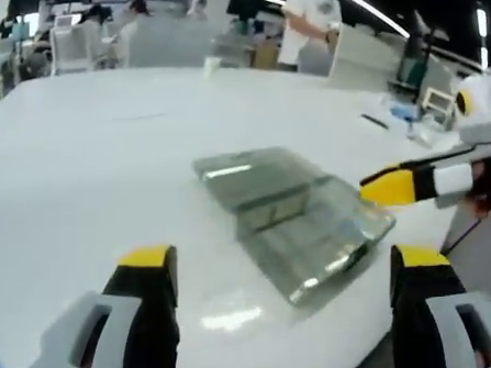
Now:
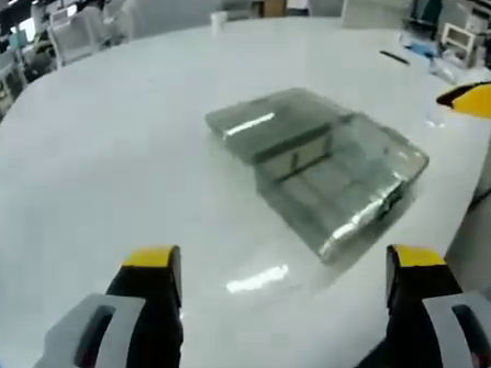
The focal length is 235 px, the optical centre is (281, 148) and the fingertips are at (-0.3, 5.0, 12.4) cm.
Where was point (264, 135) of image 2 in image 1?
[247, 189]
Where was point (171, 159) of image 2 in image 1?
[156, 195]
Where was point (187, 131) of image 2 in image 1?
[172, 170]
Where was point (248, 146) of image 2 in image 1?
[232, 197]
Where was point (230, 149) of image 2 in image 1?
[213, 197]
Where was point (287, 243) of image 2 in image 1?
[260, 288]
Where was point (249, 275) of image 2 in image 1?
[224, 313]
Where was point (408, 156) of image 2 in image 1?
[376, 217]
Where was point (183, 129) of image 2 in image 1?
[169, 167]
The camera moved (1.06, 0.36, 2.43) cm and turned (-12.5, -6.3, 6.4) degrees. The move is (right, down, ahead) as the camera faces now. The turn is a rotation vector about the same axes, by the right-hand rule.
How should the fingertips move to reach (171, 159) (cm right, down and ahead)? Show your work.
Same point in image 1: (156, 195)
Lens distortion: too large to triangulate
Depth ≈ 27.4 cm
Right of the camera ≈ -13.8 cm
Down from the camera ≈ 1.4 cm
Offset = (right, down, depth) - fingertips = (-13.8, 1.4, 27.4) - (-0.3, 5.0, 12.4) = (-13.5, -3.6, 15.0) cm
If I closed now, would that point be between the fingertips? no
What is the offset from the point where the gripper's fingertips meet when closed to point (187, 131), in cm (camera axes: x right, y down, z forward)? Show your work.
Same point in image 1: (172, 170)
Lens distortion: too large to triangulate
Depth ≈ 32.2 cm
Right of the camera ≈ -13.7 cm
Down from the camera ≈ -2.5 cm
Offset = (right, down, depth) - fingertips = (-13.7, -2.5, 32.2) - (-0.3, 5.0, 12.4) = (-13.4, -7.5, 19.8) cm
If I closed now, would that point be between the fingertips? no
